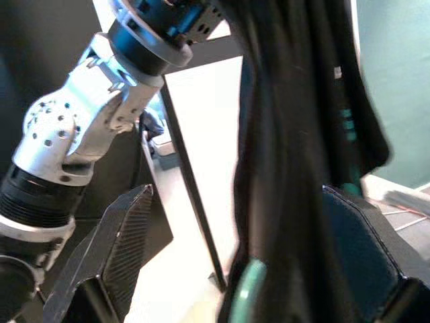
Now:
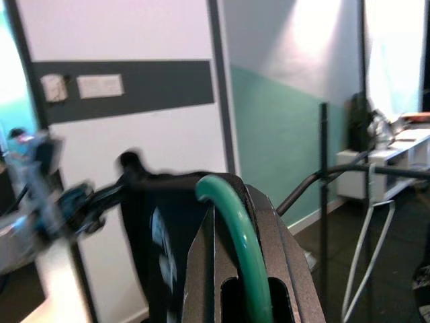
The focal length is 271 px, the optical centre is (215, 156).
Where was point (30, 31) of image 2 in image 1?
out of view
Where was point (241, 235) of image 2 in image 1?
moved
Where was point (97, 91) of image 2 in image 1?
hidden
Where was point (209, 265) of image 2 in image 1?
on the gripper
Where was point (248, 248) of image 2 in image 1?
moved
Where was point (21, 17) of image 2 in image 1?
out of view
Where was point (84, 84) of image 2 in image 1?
hidden
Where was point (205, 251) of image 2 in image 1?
on the gripper
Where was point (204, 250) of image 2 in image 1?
on the gripper
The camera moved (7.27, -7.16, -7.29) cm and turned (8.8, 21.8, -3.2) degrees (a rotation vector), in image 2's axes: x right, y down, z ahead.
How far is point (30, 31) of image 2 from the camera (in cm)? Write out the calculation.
Same point in image 1: out of view, so can't triangulate
Depth by eye ≈ 85.4 cm
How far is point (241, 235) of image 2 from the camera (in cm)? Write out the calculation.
Same point in image 1: it moved, so can't triangulate
Depth by eye ≈ 6.6 cm
